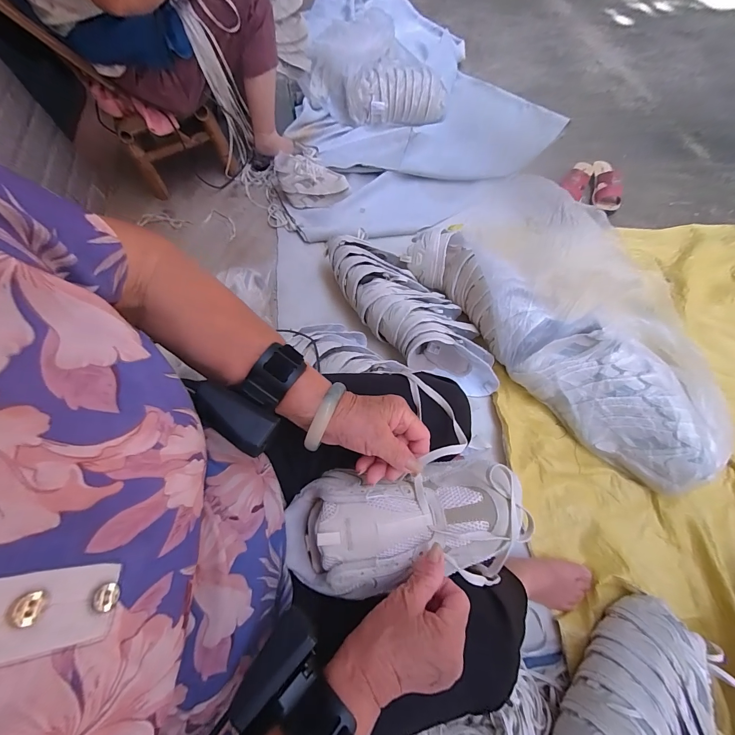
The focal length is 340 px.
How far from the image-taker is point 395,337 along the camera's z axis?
832mm

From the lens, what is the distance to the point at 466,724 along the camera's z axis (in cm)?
55.6

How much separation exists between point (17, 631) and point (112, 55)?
1.271 meters

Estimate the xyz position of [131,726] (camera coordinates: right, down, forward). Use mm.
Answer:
(-119, 181, 173)

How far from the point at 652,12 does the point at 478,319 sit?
220.8cm

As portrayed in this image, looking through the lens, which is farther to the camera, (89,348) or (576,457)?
(576,457)

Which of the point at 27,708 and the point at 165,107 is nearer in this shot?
the point at 27,708

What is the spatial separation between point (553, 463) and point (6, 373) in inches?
33.01

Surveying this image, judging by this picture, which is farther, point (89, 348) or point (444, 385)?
point (444, 385)

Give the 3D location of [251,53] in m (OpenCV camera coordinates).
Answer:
(-0.318, -0.860, 0.937)

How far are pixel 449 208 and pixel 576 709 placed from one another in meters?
1.133

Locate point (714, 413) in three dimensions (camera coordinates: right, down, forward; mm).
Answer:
(691, 91, 683)

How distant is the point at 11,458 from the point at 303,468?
24.9 cm

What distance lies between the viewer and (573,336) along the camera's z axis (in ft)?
2.426

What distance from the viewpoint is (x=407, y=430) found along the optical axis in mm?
326

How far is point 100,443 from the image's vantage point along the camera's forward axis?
0.605ft

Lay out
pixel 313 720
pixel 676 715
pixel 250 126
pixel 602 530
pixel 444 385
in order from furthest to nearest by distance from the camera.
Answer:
pixel 250 126 → pixel 602 530 → pixel 676 715 → pixel 444 385 → pixel 313 720

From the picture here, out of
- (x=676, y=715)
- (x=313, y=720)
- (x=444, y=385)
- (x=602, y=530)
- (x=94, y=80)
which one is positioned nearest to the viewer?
(x=313, y=720)

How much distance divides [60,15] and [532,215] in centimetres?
120.1

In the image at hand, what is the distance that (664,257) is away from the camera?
1025 mm

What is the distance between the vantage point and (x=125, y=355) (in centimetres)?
20.0

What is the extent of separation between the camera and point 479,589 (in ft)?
1.248

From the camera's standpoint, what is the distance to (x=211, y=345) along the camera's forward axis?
282 mm
